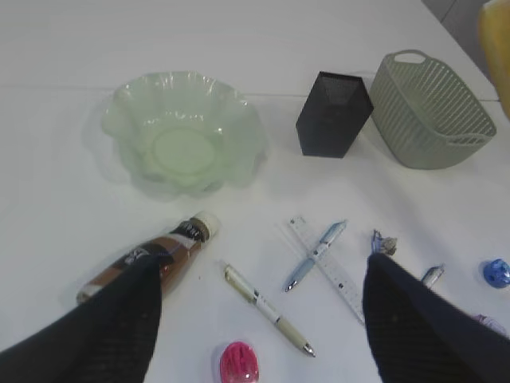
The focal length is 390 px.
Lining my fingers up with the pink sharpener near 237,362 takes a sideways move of 2.2 cm left.
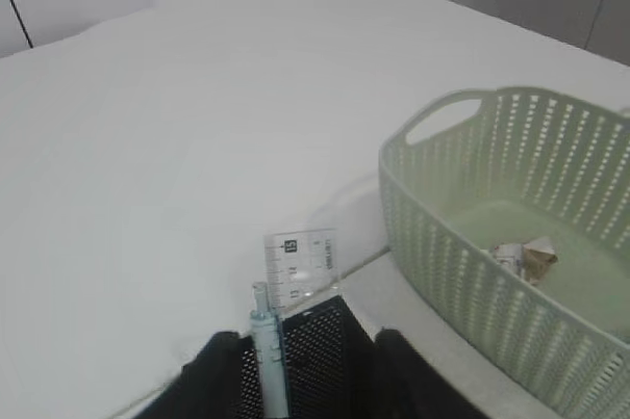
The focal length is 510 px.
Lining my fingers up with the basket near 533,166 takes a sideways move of 17.0 cm right.
